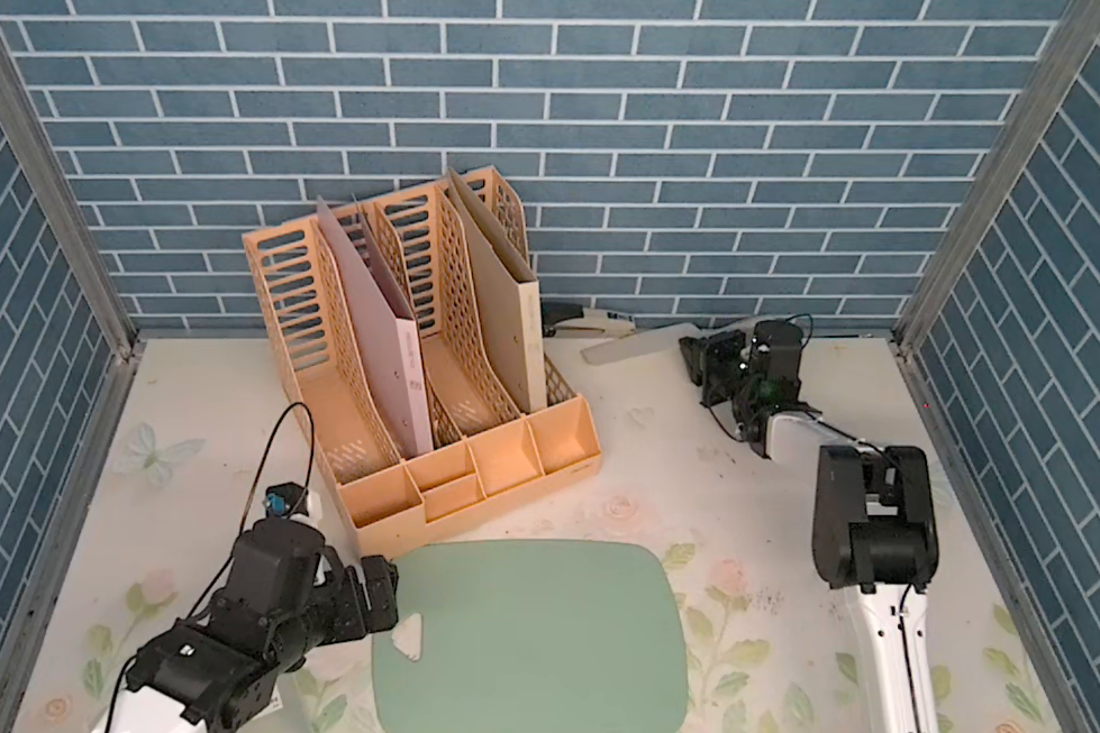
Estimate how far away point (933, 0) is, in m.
0.904
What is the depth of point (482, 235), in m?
0.908
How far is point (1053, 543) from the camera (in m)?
0.972
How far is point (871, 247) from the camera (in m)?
1.161
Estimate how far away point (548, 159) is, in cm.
105.3
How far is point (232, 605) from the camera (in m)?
0.613
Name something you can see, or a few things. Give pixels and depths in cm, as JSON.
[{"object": "green cutting board", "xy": [528, 646], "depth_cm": 92.3}, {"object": "peach plastic file organizer", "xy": [407, 323], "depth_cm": 82.5}, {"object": "pink folder", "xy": [389, 336], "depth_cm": 83.4}, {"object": "beige folder", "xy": [515, 290], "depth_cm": 86.7}]
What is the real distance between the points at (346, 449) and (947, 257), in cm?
86.7
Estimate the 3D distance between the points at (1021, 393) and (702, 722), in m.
0.576
